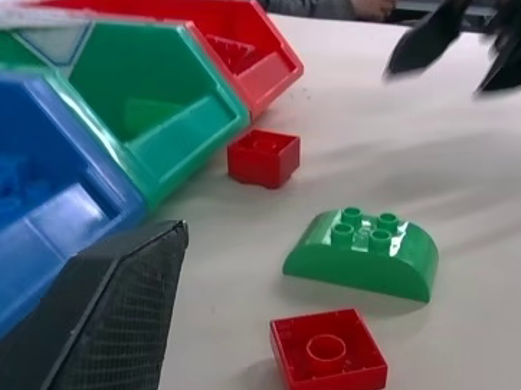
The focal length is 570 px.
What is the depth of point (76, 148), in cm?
22.0
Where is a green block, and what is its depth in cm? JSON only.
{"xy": [386, 255], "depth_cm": 23.4}
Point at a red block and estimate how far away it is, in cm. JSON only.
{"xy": [328, 356], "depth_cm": 19.5}
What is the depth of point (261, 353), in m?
0.204
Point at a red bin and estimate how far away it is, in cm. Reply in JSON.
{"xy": [232, 26], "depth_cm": 44.7}
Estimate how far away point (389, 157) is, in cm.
37.2
